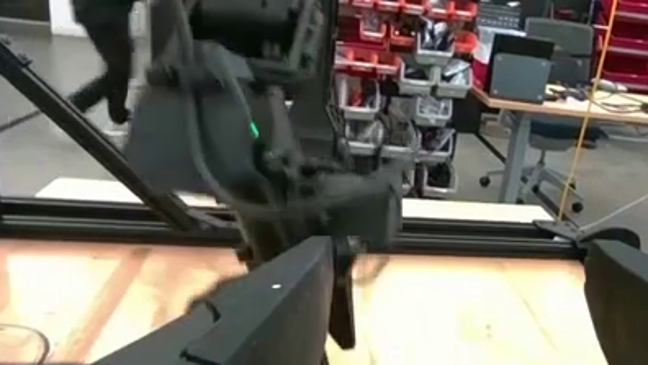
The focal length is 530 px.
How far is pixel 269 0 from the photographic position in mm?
311

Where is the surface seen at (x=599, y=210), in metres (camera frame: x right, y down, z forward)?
(1.527, 0.157, 2.731)

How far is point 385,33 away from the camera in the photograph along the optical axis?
2056 mm

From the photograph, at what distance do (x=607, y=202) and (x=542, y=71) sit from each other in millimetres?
1319

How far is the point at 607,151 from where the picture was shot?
151.20 inches

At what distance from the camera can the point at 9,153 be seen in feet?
9.928

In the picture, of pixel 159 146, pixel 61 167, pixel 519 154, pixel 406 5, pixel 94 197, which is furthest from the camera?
pixel 61 167

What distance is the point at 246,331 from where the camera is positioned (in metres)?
0.069

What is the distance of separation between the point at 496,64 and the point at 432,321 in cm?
168.8

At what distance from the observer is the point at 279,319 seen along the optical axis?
0.077 meters

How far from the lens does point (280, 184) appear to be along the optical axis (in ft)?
0.926

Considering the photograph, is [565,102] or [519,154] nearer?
[565,102]

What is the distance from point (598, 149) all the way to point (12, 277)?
4.123 meters

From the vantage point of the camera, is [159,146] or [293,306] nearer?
[293,306]

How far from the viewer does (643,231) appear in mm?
2536

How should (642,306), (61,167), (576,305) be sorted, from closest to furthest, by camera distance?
(642,306) → (576,305) → (61,167)

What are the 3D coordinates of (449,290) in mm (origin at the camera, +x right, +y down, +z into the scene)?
(139, 119, 570)

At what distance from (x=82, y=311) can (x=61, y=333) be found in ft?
0.105

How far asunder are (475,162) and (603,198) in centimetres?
82.1

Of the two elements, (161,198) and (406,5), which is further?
(406,5)

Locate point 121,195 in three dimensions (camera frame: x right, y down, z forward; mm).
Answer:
(-251, 16, 715)

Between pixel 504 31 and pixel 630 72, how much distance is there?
226.8 cm

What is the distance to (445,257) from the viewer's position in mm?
637
